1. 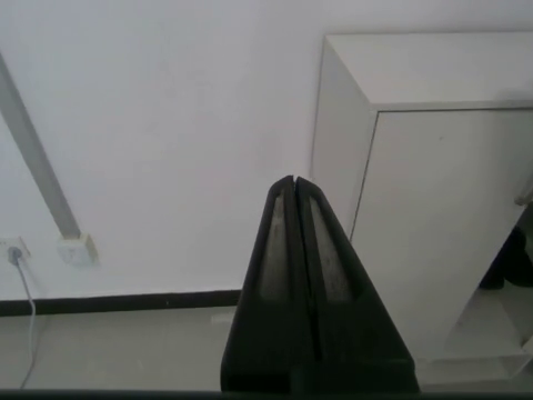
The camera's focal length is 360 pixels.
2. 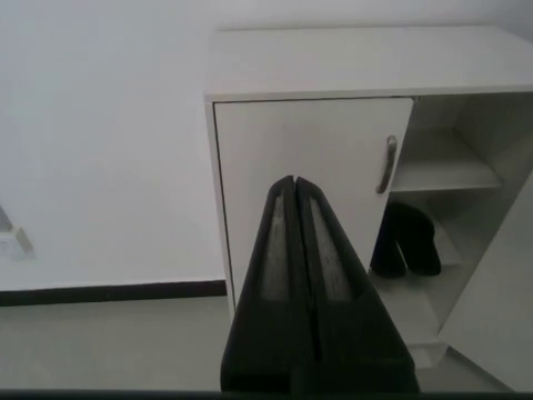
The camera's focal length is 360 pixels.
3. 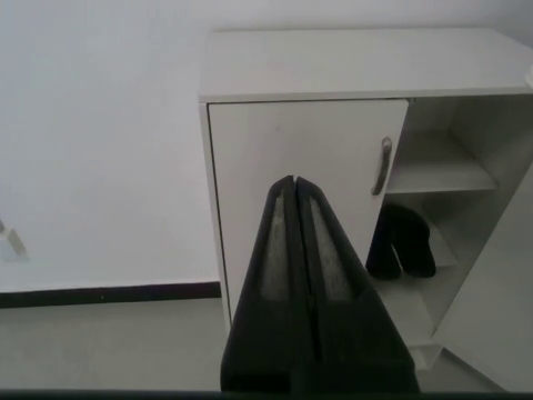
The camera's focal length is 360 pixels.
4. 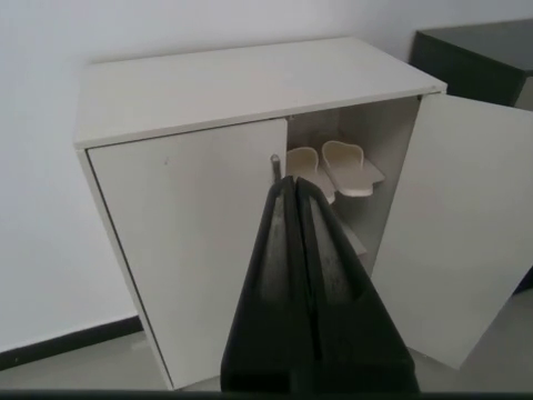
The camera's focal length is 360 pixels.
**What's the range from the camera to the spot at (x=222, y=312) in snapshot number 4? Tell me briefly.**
Maybe 646 mm.

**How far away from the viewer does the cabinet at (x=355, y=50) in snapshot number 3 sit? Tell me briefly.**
Its depth is about 532 mm.

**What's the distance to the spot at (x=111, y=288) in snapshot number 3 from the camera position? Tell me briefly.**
Its depth is about 1002 mm.

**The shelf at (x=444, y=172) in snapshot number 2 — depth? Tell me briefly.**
Approximately 642 mm.

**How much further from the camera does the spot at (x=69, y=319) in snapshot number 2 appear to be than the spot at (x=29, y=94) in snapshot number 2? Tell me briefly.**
It's 337 mm farther away.

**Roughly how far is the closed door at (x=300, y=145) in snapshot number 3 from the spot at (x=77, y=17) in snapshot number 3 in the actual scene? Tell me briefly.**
Around 453 mm, point to point.

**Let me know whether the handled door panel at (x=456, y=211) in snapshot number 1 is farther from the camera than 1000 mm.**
No.

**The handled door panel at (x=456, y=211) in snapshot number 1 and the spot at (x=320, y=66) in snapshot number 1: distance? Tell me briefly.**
The distance is about 333 mm.

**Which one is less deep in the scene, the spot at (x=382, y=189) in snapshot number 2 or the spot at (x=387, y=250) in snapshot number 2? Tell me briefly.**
The spot at (x=382, y=189) in snapshot number 2 is closest.

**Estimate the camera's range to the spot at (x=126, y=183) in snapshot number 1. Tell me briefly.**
I'd say 760 mm.

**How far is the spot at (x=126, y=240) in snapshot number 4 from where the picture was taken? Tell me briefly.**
465 mm, roughly.

